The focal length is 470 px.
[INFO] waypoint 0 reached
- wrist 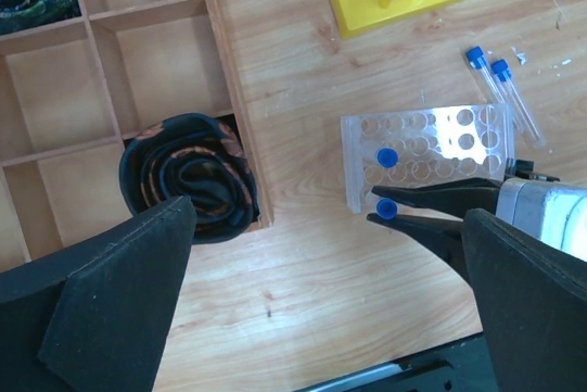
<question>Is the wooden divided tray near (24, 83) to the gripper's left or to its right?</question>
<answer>left</answer>
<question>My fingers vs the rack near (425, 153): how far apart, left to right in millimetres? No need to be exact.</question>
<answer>right by 75mm</answer>
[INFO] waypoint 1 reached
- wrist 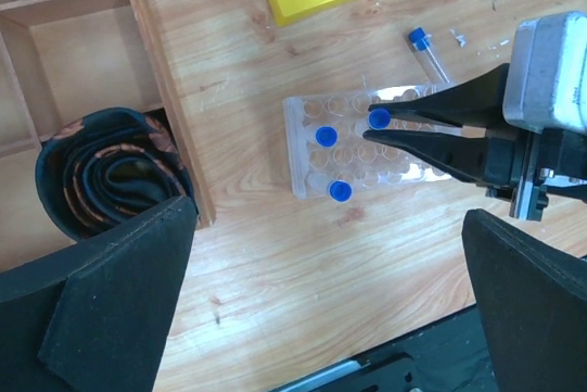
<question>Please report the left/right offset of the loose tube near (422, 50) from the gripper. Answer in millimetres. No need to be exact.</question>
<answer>right by 73mm</answer>
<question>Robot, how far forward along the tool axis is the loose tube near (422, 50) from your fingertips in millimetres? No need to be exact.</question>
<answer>around 230mm</answer>
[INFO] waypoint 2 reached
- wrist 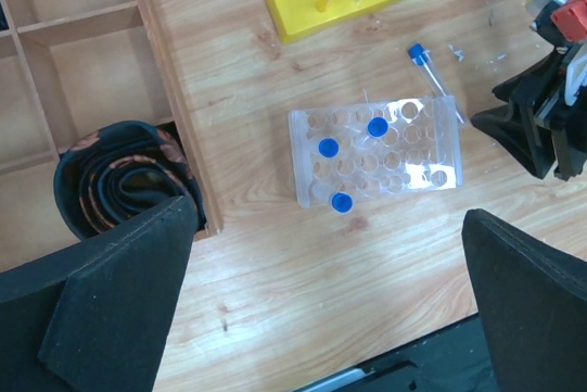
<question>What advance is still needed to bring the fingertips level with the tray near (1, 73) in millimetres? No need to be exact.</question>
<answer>around 184mm</answer>
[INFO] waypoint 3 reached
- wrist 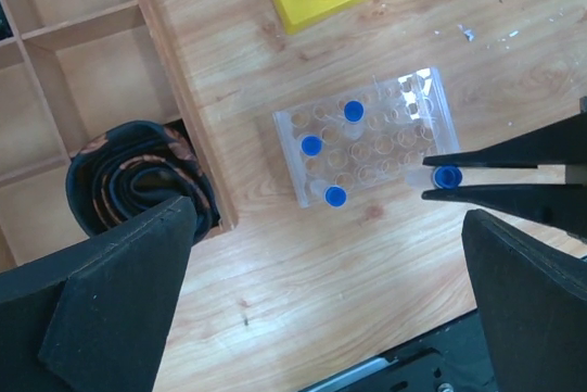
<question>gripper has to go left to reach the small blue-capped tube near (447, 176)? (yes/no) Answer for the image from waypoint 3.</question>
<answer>no</answer>
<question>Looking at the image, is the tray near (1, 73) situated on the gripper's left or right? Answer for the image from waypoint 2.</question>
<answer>left</answer>
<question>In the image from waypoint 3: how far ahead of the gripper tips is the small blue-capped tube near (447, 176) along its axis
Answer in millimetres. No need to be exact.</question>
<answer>around 75mm</answer>
